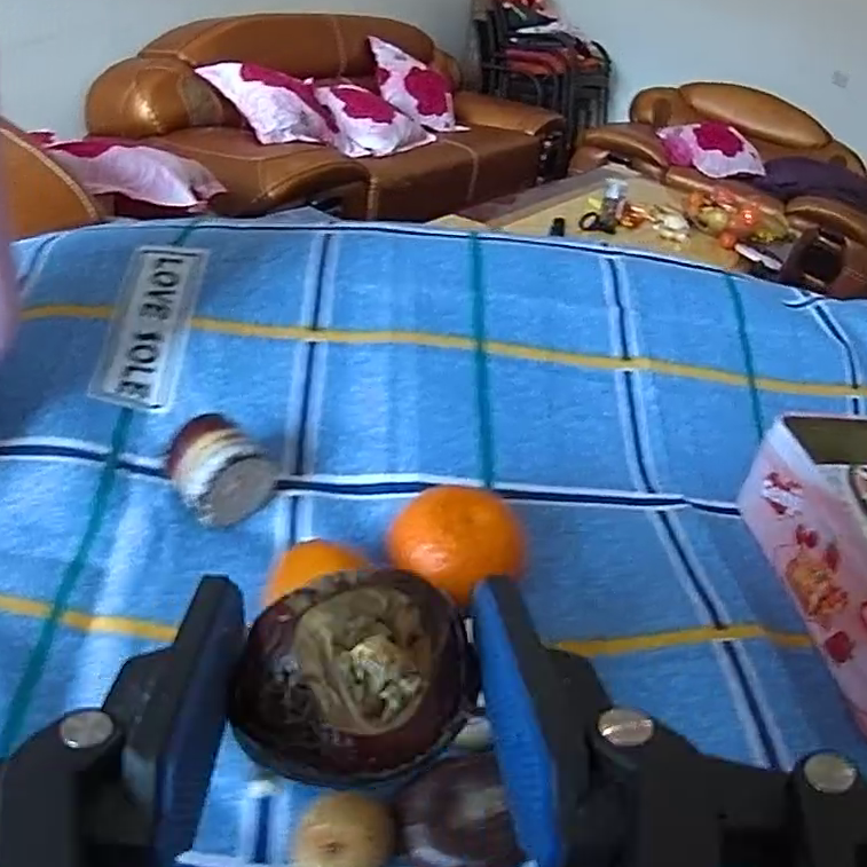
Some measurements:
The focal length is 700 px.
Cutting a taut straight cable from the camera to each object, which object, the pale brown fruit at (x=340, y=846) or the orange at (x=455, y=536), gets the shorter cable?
The pale brown fruit

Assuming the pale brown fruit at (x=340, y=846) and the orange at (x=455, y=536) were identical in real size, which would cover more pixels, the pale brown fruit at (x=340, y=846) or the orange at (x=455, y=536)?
The pale brown fruit

